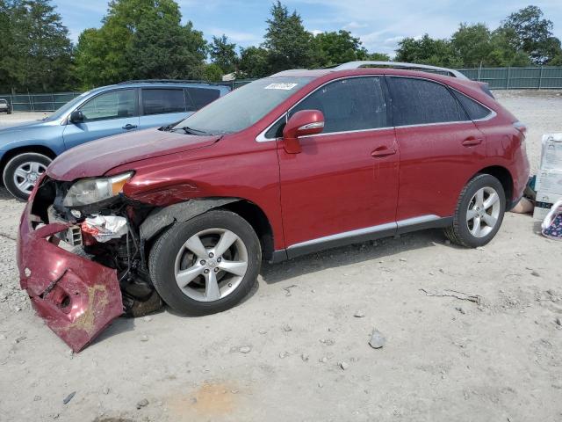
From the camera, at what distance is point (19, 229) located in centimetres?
361

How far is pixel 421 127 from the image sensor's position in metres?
4.29

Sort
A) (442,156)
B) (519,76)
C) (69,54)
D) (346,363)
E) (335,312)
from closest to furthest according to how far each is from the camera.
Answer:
(346,363) → (335,312) → (442,156) → (519,76) → (69,54)

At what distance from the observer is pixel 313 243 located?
379 cm

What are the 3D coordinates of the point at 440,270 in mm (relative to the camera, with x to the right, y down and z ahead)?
(1487, 553, 4336)

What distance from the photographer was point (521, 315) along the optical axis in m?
3.52

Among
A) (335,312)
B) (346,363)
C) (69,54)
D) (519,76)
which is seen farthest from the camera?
(69,54)

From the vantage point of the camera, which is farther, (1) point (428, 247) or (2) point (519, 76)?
(2) point (519, 76)

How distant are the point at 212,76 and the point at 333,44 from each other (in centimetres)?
1744

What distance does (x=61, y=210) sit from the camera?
355 cm

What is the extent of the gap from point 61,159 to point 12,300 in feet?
3.90

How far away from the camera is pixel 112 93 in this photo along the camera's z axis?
7477 millimetres

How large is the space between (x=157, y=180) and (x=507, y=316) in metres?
2.76

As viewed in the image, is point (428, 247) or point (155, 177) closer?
point (155, 177)

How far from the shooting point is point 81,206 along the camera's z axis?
10.6 ft

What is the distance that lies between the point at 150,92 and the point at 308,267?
486cm

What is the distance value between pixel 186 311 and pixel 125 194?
0.95 m

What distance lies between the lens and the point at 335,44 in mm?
59875

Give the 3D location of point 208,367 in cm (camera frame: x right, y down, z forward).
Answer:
(-45, 97, 289)

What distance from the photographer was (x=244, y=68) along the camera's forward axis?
54.6 m

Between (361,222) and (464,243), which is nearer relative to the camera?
(361,222)

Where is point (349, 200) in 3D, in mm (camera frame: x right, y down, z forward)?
(568, -92, 3881)

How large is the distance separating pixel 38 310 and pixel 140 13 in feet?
214
